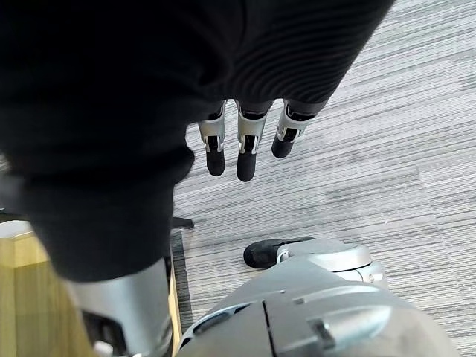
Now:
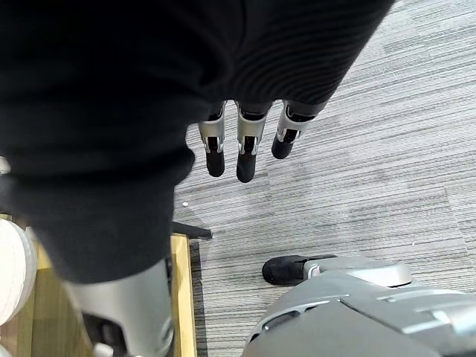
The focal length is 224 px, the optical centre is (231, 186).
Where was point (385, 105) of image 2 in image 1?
[359, 85]
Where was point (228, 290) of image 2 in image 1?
[212, 276]
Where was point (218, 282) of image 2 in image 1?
[202, 270]
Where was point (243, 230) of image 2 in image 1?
[224, 218]
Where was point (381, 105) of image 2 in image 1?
[355, 85]
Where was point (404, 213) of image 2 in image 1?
[378, 192]
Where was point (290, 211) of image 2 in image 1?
[269, 196]
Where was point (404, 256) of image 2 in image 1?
[377, 234]
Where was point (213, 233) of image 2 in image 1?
[195, 222]
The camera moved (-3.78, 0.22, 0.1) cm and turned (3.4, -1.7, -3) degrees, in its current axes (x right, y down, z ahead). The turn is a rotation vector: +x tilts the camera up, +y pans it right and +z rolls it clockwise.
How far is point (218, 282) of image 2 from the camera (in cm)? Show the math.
In image 1: (202, 270)
Lens distortion: small
With the camera's turn undone = (202, 270) rotated by (-3.4, 1.7, 3) degrees = (203, 284)
Disparity in x = 203 - 218 = -15 px
Pixels from centre = 203 - 231 = -28 px
Depth = (focal length * move right - pixels from centre * move ahead) / disparity = (224 * (-3.78) - (-28) * 0.1) / (-15) = (-846.72 - (-2.8)) / (-15) = -843.92 / (-15) = 56.3 cm
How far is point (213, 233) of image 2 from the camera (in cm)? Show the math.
In image 1: (195, 222)
Lens distortion: small
With the camera's turn undone = (195, 222) rotated by (-3.4, 1.7, 3) degrees = (199, 234)
Disparity in x = 199 - 213 = -14 px
Pixels from centre = 199 - 231 = -32 px
Depth = (focal length * move right - pixels from centre * move ahead) / disparity = (224 * (-3.78) - (-32) * 0.1) / (-14) = (-846.72 - (-3.2)) / (-14) = -843.52 / (-14) = 60.3 cm
